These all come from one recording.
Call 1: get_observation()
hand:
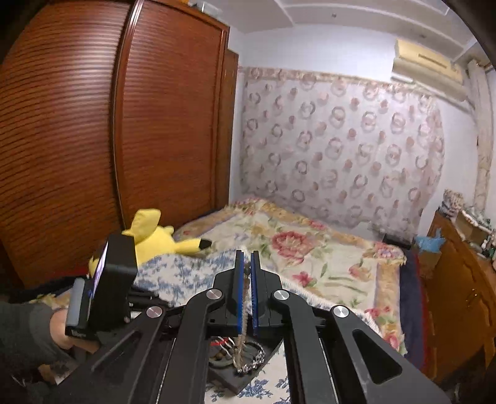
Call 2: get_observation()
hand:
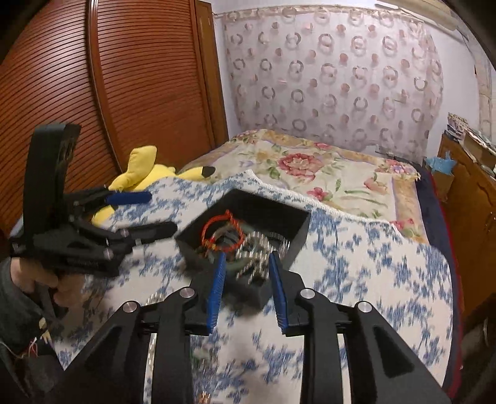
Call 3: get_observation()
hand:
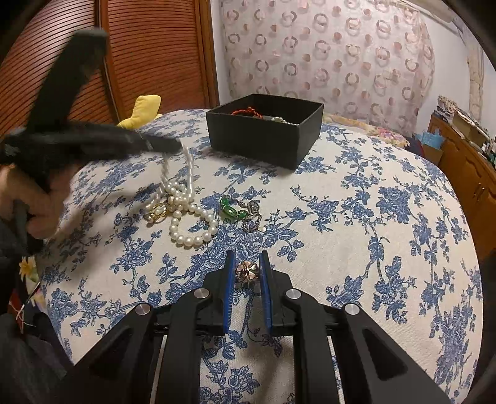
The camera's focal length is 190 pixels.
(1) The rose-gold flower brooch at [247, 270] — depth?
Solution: Somewhere near 12.4cm.
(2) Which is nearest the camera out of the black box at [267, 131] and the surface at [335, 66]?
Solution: The black box at [267, 131], it seems.
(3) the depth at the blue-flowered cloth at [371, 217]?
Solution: Close to 16.2cm.
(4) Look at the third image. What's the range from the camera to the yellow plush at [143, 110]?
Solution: That's 55.1cm.
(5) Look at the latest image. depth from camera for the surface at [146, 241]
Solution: Looks like 15.8cm.
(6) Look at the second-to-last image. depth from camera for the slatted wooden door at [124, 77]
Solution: 60.1cm, roughly.
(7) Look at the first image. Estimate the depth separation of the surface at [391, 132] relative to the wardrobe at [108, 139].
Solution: Around 67.0cm deeper.
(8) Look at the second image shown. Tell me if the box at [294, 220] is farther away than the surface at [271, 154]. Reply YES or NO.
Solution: NO
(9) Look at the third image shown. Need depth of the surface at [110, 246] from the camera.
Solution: I'd estimate 15.4cm.
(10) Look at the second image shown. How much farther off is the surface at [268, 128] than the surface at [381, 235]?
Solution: Something like 180.2cm.
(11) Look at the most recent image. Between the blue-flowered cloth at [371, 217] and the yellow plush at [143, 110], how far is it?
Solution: My estimate is 73.4cm.
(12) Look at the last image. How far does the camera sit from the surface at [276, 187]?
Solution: Looks like 19.9cm.
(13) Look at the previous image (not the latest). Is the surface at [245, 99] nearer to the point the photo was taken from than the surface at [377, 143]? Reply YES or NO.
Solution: NO
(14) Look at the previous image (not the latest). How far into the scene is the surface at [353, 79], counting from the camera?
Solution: Somewhere near 127.7cm.
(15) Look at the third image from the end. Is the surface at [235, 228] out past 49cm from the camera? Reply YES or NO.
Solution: YES
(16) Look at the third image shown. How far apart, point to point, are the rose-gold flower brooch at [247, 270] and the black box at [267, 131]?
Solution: 15.0cm or so.
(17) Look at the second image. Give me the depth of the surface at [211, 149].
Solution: Estimated at 135.9cm.
